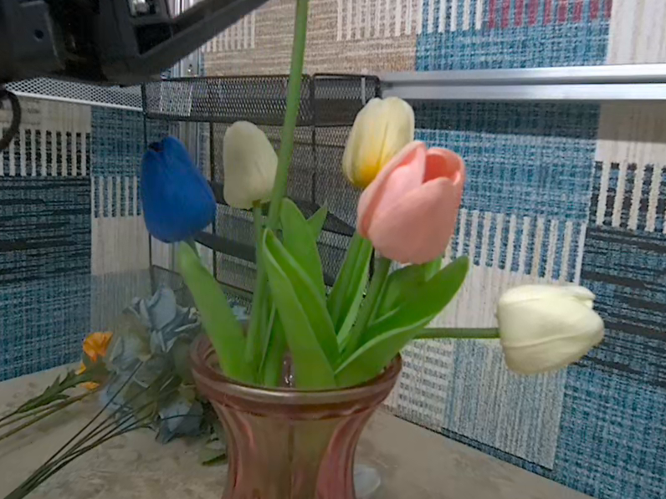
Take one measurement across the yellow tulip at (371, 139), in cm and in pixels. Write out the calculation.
Physical size ≈ 4.3 cm
Endpoints: (342, 169), (407, 104)
Apparent size = √((407 - 342)² + (169 - 104)²) = 92 px
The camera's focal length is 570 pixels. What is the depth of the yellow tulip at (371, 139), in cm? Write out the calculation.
Depth = focal length · physical size / apparent size = 570 · 4.3 / 92 = 26.6 cm
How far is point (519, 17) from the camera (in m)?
0.604
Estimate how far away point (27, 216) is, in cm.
79.6
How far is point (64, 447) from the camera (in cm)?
57.4
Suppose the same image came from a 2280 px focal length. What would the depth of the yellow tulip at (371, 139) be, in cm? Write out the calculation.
Depth = focal length · physical size / apparent size = 2280 · 4.3 / 92 = 106.6 cm
